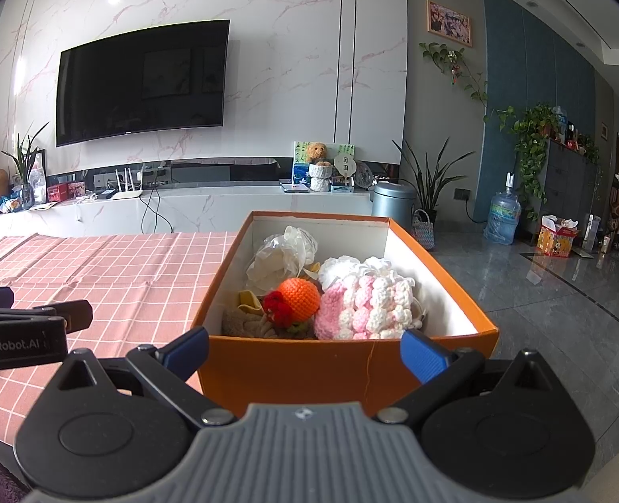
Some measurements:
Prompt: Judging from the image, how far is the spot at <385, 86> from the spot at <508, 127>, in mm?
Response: ~1160 mm

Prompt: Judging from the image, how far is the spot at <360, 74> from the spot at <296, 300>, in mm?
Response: ~1896 mm

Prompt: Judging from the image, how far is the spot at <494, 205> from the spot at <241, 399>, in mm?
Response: ~2449 mm

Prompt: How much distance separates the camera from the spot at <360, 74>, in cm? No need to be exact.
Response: ~169 cm

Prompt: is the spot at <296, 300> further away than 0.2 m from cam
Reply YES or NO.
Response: YES

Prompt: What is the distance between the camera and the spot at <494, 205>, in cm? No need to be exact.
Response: ~204 cm

